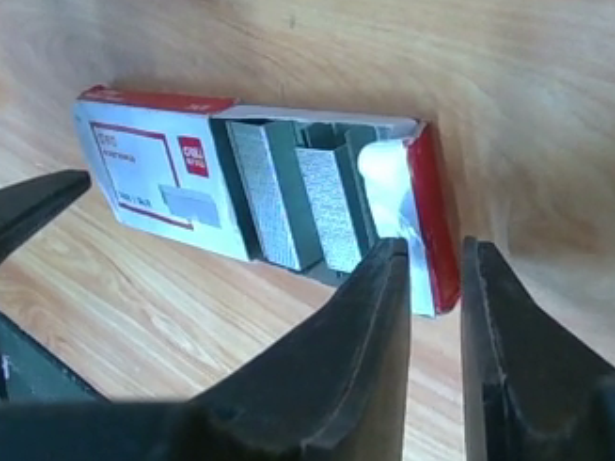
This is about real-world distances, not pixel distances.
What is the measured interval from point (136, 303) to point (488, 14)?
0.672 feet

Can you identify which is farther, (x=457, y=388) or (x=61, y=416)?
(x=457, y=388)

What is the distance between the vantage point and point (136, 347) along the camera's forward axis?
0.32 metres

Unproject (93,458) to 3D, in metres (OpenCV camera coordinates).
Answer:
(-0.008, 0.009, 0.035)

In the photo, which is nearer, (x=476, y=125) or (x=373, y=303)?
(x=373, y=303)

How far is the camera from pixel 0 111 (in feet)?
1.05

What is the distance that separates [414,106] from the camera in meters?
0.15

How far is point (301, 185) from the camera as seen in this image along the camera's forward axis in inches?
6.86

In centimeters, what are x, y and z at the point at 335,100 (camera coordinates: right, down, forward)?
(0.6, -2.7, 16.7)

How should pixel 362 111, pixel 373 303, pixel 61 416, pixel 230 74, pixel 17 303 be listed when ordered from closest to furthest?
pixel 61 416, pixel 373 303, pixel 362 111, pixel 230 74, pixel 17 303

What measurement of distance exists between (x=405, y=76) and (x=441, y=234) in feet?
0.10

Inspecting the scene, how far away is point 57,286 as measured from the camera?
36.3cm

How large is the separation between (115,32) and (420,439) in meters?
0.13

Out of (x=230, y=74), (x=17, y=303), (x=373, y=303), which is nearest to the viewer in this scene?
(x=373, y=303)

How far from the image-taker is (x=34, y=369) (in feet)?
1.44

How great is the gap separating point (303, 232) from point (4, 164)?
203mm

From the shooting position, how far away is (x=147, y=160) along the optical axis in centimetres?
21.6

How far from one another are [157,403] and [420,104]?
11.9cm

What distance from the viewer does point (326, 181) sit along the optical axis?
0.539 ft

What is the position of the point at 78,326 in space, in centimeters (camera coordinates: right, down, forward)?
(-9.5, 3.9, 36.5)

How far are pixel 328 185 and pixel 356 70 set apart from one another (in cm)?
2.4

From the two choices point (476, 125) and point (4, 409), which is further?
point (476, 125)

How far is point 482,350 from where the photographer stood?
0.09 meters
